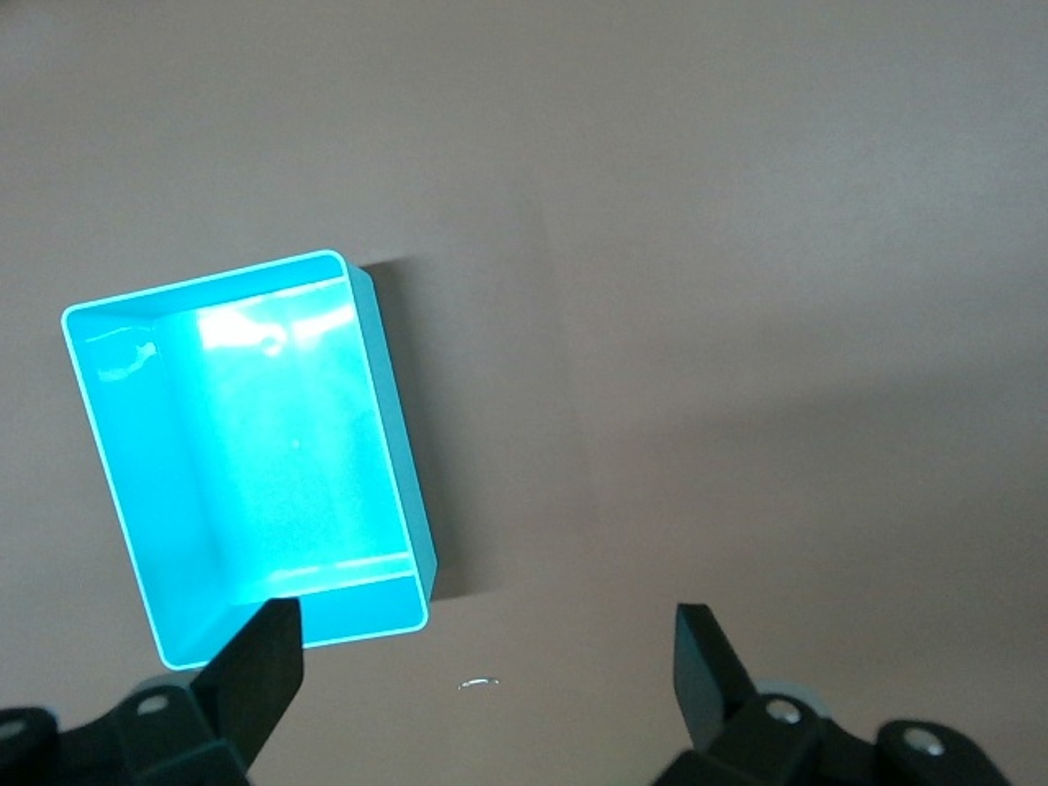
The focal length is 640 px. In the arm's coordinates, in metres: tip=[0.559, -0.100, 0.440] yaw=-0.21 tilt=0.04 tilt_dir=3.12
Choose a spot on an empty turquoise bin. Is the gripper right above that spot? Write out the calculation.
Empty turquoise bin: pixel (393, 424)
Going straight down, the gripper lands at: (539, 419)
Gap right in the picture ≈ -0.129 m
Gap up in the picture ≈ 0.003 m
Picture right, in the arm's axes = (cos(yaw), sin(yaw)) = (cos(-0.21), sin(-0.21)) = (0.978, -0.208)
Picture up, in the arm's axes = (-sin(yaw), cos(yaw)) = (0.208, 0.978)
Move = gap right * picture right + gap up * picture up = -0.129 * (0.978, -0.208) + 0.003 * (0.208, 0.978) = (-0.126, 0.030) m
Goal = tip + move = (0.559, -0.100) + (-0.126, 0.030) = (0.433, -0.070) m
Distance to move = sqrt((-0.126)^2 + 0.030^2) = 0.130 m
Lined up (within 0.02 m)? 0.130 >= 0.02, so no
